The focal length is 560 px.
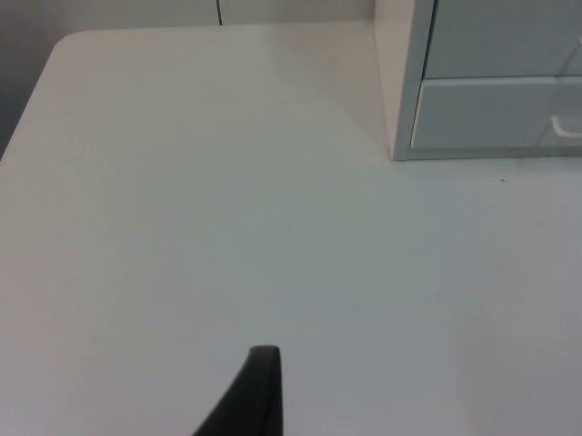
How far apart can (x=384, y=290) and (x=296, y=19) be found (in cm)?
41.9

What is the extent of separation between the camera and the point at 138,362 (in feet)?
1.392

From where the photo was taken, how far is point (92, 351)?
0.431 m

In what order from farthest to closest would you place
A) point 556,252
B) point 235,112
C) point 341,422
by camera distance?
point 235,112
point 556,252
point 341,422

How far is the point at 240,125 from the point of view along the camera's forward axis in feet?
1.959

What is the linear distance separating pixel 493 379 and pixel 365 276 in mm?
125

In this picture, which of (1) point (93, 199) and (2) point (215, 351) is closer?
(2) point (215, 351)

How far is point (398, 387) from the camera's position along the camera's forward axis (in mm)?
406

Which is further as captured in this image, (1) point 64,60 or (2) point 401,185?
(1) point 64,60

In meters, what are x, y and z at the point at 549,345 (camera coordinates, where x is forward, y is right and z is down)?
(0.423, 0.192, 0.089)

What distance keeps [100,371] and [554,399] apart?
33.0cm

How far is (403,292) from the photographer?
456 mm

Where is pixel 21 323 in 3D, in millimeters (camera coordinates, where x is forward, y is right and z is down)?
(448, -217, 76)

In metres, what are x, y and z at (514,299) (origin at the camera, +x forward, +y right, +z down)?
(0.448, 0.175, 0.057)

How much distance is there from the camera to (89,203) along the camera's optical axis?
53.0 cm

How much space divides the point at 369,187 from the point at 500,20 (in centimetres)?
17.9

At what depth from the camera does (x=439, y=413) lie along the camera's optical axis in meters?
0.393

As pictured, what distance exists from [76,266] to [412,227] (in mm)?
295

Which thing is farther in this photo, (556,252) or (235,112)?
(235,112)

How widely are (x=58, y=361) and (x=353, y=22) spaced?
53.3 cm

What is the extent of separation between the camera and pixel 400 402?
0.398 metres

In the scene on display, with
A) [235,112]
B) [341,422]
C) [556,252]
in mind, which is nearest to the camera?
[341,422]

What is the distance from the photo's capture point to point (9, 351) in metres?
0.433
